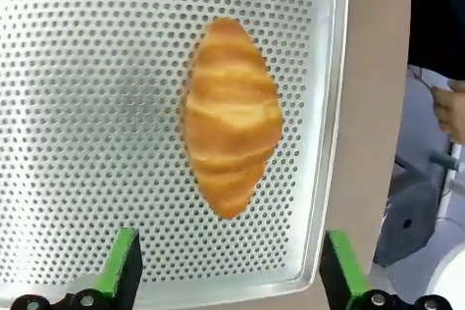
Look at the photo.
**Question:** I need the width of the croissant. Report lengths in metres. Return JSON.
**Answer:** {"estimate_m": 0.067}

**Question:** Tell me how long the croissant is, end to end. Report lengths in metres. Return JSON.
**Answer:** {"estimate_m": 0.142}

